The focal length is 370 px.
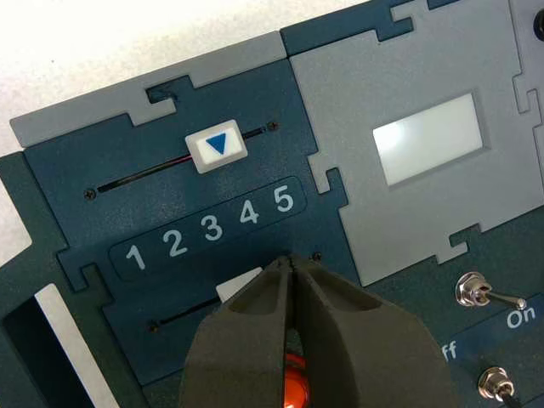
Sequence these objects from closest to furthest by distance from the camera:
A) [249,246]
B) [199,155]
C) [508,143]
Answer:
[199,155], [249,246], [508,143]

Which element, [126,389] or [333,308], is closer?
[333,308]

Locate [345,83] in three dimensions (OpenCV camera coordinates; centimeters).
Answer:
(2.9, -4.7, 14.5)

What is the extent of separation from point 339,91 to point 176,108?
63 mm

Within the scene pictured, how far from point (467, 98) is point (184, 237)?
0.431 feet

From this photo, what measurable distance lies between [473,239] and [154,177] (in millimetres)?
141

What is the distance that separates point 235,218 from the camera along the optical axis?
0.466 feet

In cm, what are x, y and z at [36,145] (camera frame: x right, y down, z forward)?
(-8.0, -2.0, 12.3)

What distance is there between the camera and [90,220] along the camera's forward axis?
0.427 ft

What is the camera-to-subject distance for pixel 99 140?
0.128m

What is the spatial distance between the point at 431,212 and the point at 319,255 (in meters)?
0.054

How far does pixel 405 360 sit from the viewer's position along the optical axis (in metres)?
0.070

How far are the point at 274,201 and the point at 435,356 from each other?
0.281ft

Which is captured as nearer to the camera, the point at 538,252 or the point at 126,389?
the point at 126,389

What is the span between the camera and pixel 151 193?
0.439ft

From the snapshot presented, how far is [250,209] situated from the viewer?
0.143 metres

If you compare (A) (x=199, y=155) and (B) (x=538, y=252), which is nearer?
(A) (x=199, y=155)

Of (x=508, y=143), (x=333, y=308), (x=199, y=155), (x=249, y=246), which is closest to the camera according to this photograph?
(x=333, y=308)

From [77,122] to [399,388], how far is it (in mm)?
124

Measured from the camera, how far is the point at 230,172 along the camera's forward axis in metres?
0.139

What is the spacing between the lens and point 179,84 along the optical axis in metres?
0.131

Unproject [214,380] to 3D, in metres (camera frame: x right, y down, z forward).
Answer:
(-0.011, 0.033, 0.068)

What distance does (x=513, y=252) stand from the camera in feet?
0.573
